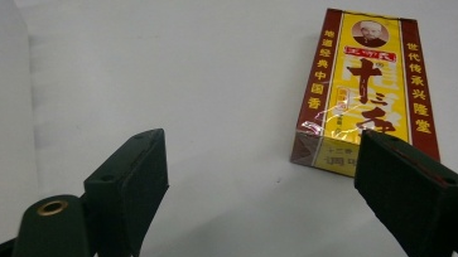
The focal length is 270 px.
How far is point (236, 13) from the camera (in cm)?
23.6
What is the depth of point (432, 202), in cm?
6.5
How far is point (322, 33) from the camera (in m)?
0.169
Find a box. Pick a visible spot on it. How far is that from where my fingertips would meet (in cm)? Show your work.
Where the fingertips would meet: at (258, 149), depth ≈ 11.4 cm
Box: at (367, 92), depth ≈ 13.4 cm
Ahead = object depth − fingertip depth = 13.4 − 11.4 = 2.0 cm
Right of the fingertips ≈ 5.6 cm
Down from the fingertips ≈ -2.6 cm
Straight-line distance = √(ahead² + right² + down²) = √(2.0² + 5.6² + (-2.6)²) = 6.5 cm
